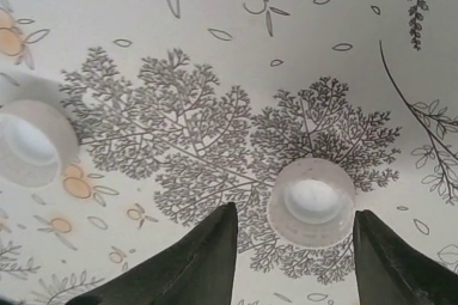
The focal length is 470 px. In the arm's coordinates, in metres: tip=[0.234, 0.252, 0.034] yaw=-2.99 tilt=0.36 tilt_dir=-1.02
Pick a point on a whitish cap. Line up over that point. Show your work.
Whitish cap: at (311, 200)
Going straight down, the gripper lands at: (301, 191)
Gap right in the picture ~ 0.004 m
Gap up in the picture ~ -0.004 m
Picture right, in the arm's axes = (cos(yaw), sin(yaw)) = (cos(-2.99), sin(-2.99)) = (-0.989, -0.151)
Picture up, in the arm's axes = (-sin(yaw), cos(yaw)) = (0.151, -0.989)
Move = gap right * picture right + gap up * picture up = 0.004 * (-0.989, -0.151) + (-0.004) * (0.151, -0.989) = (-0.005, 0.003) m
New position = tip + move = (0.234, 0.252) + (-0.005, 0.003) = (0.229, 0.255) m
Length of the move = sqrt((-0.005)**2 + 0.003**2) = 0.006 m
Lined up already (within 0.02 m)? 0.006 < 0.02, so yes
